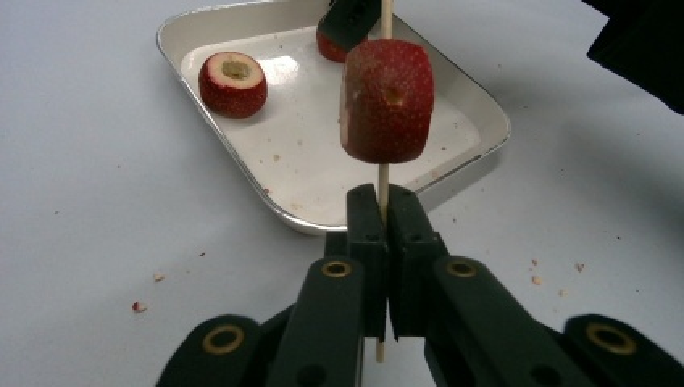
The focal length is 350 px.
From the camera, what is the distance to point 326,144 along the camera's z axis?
172mm

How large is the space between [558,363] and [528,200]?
6.32 inches

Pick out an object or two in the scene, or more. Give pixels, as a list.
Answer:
- thin wooden skewer (384, 173)

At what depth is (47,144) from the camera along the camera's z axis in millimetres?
140

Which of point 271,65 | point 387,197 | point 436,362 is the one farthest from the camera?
point 271,65

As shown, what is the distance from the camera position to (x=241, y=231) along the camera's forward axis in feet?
0.45

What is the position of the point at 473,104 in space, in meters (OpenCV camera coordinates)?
(0.078, -0.054, 0.209)

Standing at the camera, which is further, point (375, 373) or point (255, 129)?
point (255, 129)

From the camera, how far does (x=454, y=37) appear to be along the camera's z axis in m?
0.28

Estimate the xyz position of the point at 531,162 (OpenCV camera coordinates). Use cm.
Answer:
(11.2, -1.9, 20.7)

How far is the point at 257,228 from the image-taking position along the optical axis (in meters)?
0.14

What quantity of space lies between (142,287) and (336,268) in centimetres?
8.4

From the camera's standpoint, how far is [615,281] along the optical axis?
0.548 ft

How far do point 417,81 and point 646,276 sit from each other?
0.609 feet

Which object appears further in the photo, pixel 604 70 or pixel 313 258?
pixel 604 70

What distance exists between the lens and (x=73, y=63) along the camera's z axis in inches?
6.64

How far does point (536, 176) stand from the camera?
0.657 ft

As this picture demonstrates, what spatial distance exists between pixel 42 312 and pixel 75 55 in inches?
5.11
